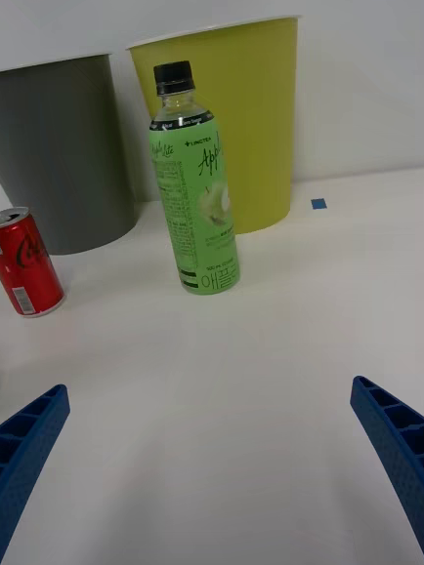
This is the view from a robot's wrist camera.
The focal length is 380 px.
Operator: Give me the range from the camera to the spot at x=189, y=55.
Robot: Looks like 37.8 centimeters.
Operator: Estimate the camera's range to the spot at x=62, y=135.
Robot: Roughly 44.6 centimeters from the viewpoint.
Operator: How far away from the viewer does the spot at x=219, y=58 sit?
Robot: The camera is 37.9 centimeters from the spot at x=219, y=58.
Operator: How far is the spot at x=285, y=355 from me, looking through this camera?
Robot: It's 29.8 centimeters away.
